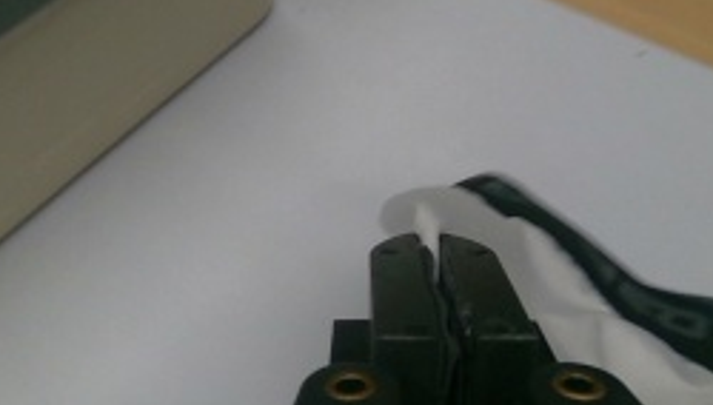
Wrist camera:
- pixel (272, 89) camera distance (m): 0.273
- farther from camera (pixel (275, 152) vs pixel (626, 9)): pixel (626, 9)
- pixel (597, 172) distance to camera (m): 0.242
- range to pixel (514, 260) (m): 0.212
